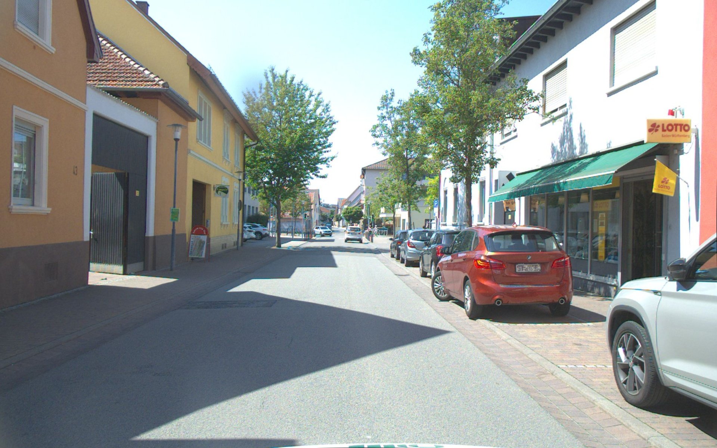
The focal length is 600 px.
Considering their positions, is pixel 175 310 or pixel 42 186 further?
pixel 42 186

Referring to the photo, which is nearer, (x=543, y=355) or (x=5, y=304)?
(x=543, y=355)

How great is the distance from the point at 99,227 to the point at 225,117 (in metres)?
15.7

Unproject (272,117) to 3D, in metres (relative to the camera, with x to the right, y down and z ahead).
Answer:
(-6.05, -6.45, 39.67)

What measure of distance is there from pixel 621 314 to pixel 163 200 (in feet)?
56.3

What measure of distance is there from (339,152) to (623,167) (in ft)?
110

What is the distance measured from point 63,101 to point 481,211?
17821 millimetres

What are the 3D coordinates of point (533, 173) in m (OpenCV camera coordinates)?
(5.07, -1.34, 18.08)

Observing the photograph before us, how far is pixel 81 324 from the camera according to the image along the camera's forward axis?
8390 millimetres

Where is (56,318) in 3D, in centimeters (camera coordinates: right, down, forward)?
(-434, 132, 851)

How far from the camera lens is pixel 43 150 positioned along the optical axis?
469 inches

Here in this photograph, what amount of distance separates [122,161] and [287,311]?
9.30m

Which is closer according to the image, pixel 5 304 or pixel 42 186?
pixel 5 304

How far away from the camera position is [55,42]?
1228 cm

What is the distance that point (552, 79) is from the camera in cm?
1814

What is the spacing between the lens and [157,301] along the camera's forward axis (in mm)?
11400

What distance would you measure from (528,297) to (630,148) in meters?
4.39

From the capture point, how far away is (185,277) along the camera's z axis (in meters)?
16.0

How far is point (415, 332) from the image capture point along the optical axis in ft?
26.7

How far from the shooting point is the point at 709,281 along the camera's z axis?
4.27m

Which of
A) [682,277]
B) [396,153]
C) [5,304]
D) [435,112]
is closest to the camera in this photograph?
[682,277]

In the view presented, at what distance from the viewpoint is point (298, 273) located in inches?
715

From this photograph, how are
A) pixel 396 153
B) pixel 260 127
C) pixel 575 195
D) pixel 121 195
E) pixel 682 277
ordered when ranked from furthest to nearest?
1. pixel 260 127
2. pixel 396 153
3. pixel 575 195
4. pixel 121 195
5. pixel 682 277
